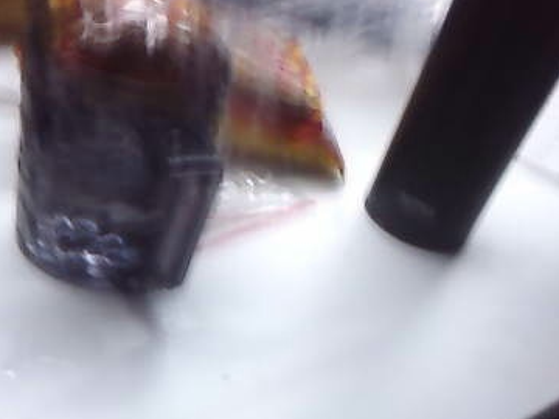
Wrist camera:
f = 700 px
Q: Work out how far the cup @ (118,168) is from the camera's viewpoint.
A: 25.3 cm
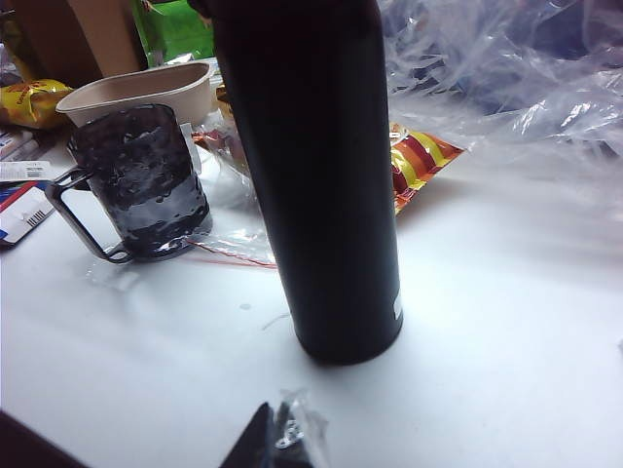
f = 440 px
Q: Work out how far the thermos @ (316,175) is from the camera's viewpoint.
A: 17.2 cm
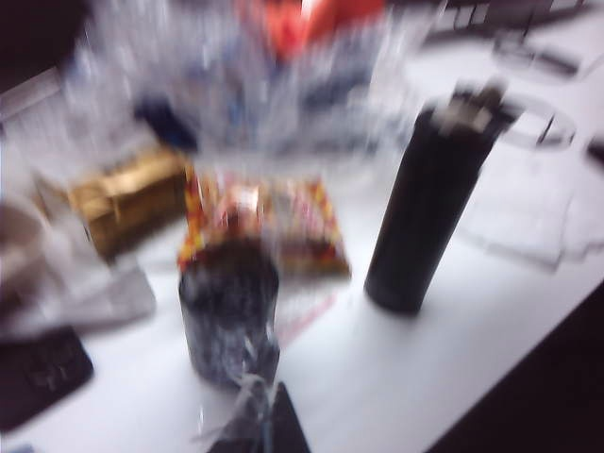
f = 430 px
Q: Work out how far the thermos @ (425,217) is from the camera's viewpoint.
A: 35.9 cm
